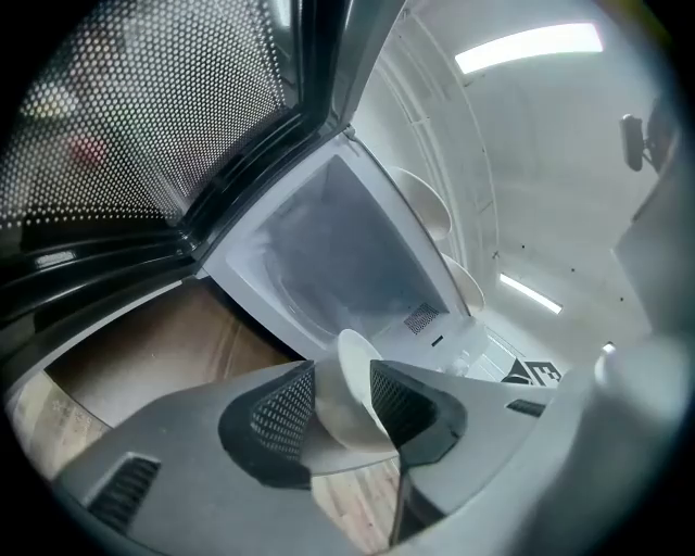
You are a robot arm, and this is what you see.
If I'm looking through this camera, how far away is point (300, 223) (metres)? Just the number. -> 0.396
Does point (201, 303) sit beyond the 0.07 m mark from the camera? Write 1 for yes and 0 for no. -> 1
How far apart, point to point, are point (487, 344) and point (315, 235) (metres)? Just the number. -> 0.454
